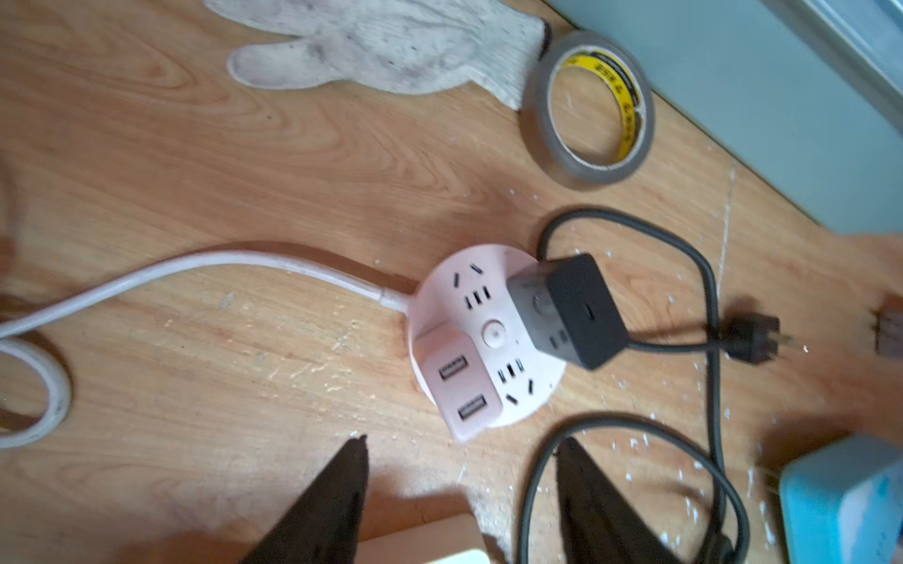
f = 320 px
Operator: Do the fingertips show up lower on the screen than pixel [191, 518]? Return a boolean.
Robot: False
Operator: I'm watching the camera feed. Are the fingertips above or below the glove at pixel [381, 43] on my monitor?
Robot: Below
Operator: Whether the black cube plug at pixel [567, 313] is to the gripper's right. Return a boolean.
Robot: True
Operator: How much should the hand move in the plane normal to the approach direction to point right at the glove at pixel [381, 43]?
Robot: Left by 1.8 inches / up by 4.7 inches
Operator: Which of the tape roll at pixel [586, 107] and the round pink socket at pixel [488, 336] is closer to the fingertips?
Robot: The round pink socket
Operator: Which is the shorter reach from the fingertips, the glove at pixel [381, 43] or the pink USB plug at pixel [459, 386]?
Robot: The pink USB plug
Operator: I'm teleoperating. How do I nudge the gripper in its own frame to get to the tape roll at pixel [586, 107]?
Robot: Right by 3.8 inches / up by 3.4 inches / forward by 7.9 inches
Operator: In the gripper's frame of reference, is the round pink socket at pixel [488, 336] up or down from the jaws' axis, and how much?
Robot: Down by 1.0 inches
